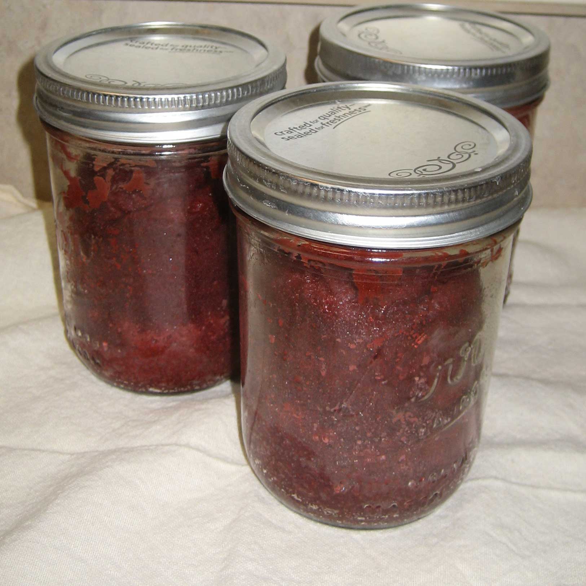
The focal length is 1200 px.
* **the metal jar lid at (x=378, y=164) depth value:** 36.0 cm
* **camera range to the jar of red jam at (x=368, y=289):** 34.8 cm
* **the surface at (x=499, y=491) compared to the surface at (x=390, y=310), nearer:** the surface at (x=390, y=310)
* **the surface at (x=343, y=480) z-depth:** 38.2 cm
* **the surface at (x=130, y=332) z distance from camera:** 43.6 cm
* **d(the jar of red jam at (x=368, y=289), the metal jar lid at (x=378, y=164)):** 4.0 cm
